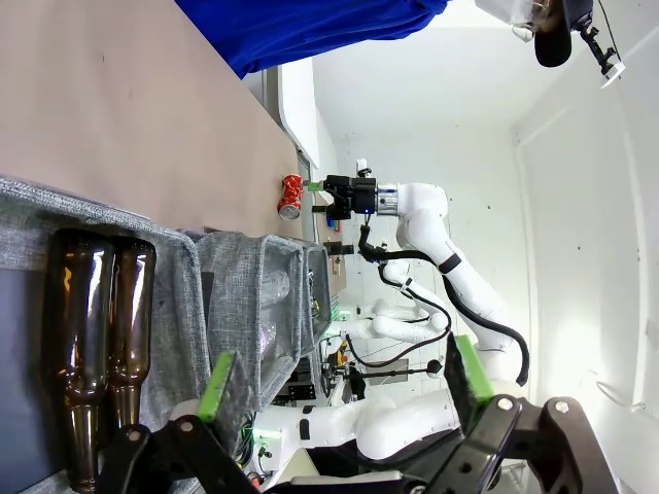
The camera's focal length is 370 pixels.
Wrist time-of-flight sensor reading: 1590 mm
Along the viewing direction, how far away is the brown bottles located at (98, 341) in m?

0.23 m

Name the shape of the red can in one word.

Cylindrical

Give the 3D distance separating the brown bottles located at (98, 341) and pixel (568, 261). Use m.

3.39 m

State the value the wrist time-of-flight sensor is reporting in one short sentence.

The wrist time-of-flight sensor reads 1590 mm.

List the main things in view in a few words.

Brown bottles, grey fabric bins, red can, white robot arms, table, blue cloth

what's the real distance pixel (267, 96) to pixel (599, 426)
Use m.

3.18 m

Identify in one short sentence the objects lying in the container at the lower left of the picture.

They are brown glass bottles.

